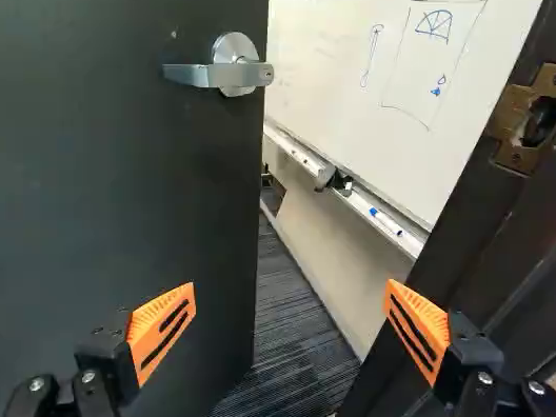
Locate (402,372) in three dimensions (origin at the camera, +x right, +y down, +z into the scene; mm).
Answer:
(158, 208, 294)

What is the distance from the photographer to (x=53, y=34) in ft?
0.835

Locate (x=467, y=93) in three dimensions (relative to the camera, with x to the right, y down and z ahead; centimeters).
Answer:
(36.1, -22.0, 48.3)

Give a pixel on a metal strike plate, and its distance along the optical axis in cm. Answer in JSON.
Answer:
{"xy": [537, 118], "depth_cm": 17.1}

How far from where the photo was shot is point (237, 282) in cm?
63.6

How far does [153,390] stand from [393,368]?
0.541 meters

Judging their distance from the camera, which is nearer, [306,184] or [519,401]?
[519,401]

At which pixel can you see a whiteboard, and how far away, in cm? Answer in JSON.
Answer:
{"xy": [402, 42], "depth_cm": 60.8}

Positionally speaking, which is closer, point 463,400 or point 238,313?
point 463,400

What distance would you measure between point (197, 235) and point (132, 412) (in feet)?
1.420

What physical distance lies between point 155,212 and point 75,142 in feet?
0.448

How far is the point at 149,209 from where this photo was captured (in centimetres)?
39.1

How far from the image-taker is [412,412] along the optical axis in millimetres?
276

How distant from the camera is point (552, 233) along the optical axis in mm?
154

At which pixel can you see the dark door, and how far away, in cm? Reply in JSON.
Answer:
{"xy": [97, 177], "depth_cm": 32.6}

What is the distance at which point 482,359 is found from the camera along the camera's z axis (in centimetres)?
10.1

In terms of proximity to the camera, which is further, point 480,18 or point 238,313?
point 238,313

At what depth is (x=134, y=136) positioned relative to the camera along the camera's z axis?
342mm

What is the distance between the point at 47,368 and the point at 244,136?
0.481 metres

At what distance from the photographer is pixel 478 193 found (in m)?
0.206
